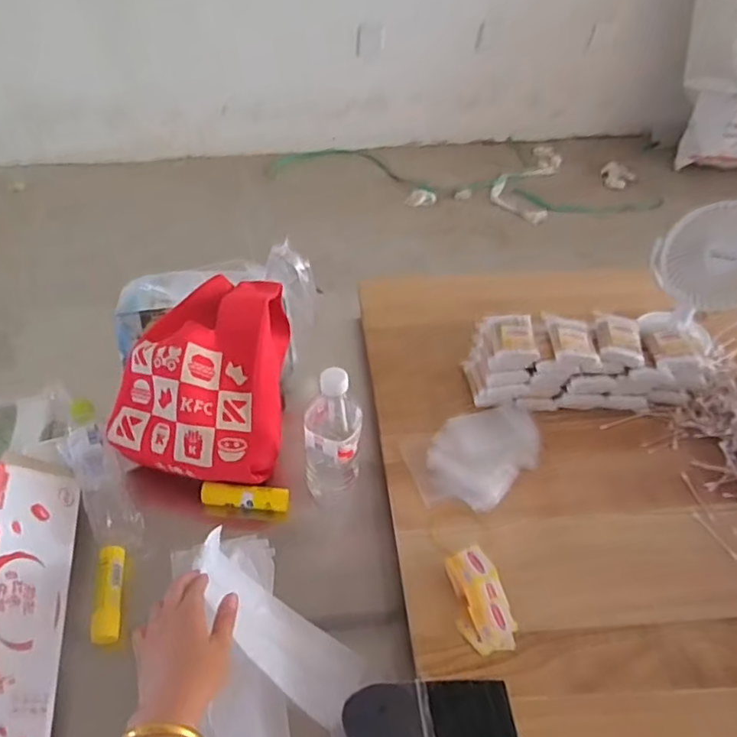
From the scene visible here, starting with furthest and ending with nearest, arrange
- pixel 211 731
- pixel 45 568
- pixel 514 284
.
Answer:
1. pixel 514 284
2. pixel 45 568
3. pixel 211 731

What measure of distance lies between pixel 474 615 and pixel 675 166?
7.044 ft

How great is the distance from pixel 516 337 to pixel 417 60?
1.756m

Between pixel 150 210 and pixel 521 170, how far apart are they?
1.351 meters

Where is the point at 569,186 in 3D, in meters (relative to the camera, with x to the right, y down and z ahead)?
(0.714, -0.639, 2.242)

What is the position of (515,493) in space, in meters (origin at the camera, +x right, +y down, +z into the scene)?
(0.182, 0.158, 0.729)

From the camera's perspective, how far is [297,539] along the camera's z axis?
76.7cm

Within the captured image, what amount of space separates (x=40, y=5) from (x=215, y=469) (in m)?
1.974

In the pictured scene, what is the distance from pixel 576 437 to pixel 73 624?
0.674 m

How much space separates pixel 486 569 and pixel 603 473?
0.730 feet

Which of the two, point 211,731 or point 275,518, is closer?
point 211,731

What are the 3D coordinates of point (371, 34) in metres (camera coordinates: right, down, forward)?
(0.003, -1.121, 2.136)

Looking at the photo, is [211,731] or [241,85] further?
[241,85]

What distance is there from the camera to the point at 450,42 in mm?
2188

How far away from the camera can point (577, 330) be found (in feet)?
2.636

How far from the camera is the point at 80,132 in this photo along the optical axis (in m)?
2.170

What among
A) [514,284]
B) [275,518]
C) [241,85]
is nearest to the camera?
[275,518]

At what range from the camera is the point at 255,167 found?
2.152m

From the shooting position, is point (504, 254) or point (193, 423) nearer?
point (193, 423)

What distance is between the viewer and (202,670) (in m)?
0.471

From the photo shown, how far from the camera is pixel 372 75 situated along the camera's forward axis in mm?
2221

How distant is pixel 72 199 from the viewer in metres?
2.069

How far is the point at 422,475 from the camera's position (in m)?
0.748
